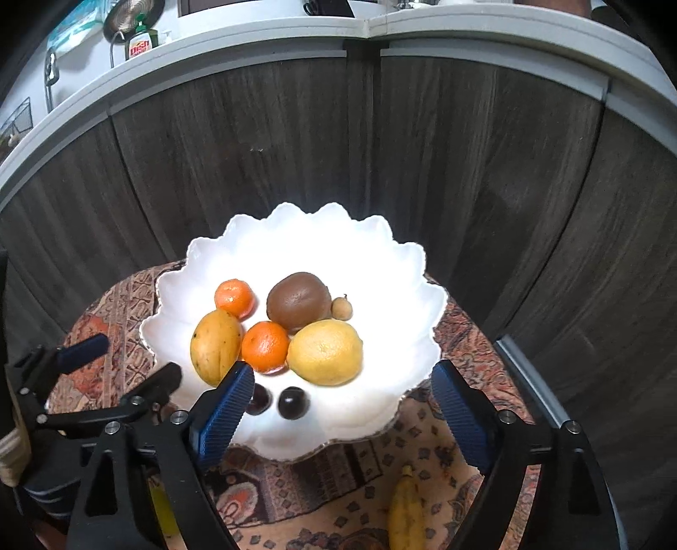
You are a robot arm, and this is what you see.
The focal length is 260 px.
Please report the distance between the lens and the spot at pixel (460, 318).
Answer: 10.0in
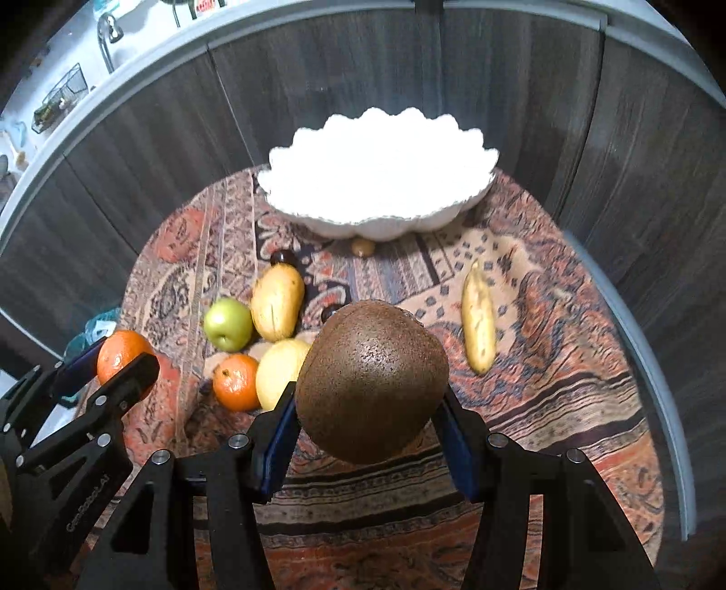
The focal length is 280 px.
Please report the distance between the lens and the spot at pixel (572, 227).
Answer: 12.5in
